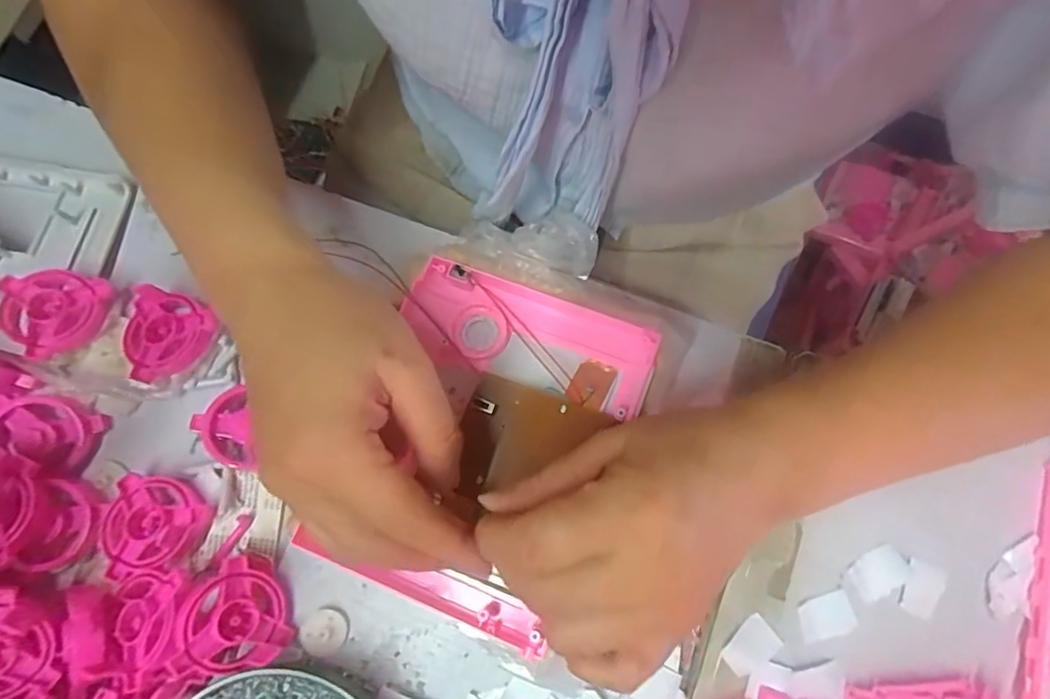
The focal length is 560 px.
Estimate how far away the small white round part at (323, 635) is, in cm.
30.1
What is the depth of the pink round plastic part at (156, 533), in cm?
30.4
